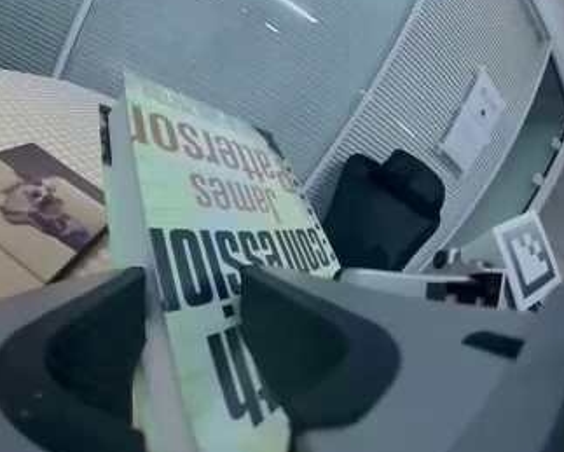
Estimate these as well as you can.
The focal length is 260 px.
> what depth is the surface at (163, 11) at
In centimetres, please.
Roughly 60.9 cm
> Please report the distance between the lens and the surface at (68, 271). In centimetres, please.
Roughly 20.9 cm
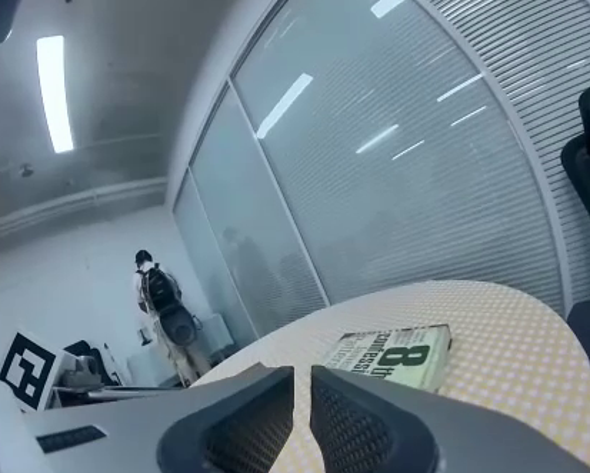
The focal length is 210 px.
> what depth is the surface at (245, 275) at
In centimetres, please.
Roughly 182.5 cm
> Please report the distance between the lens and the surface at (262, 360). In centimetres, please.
Roughly 62.5 cm
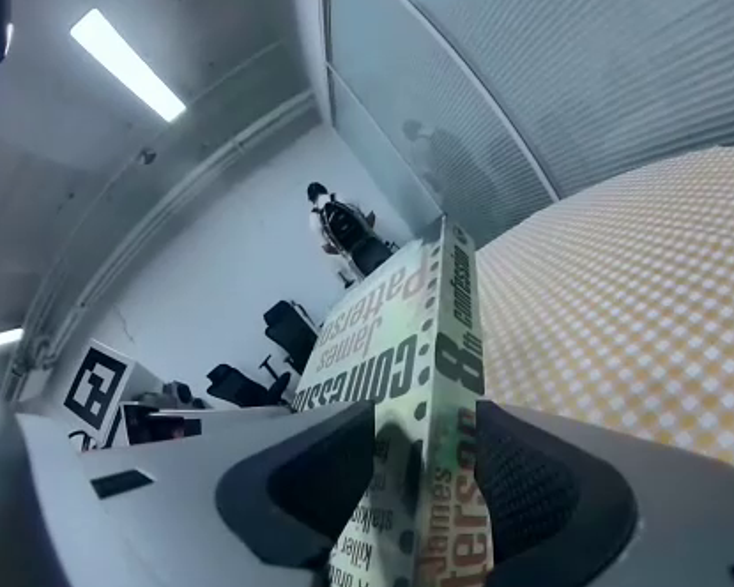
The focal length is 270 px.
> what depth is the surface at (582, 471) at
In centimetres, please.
Roughly 4.5 cm
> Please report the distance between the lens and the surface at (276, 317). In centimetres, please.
Roughly 305.5 cm
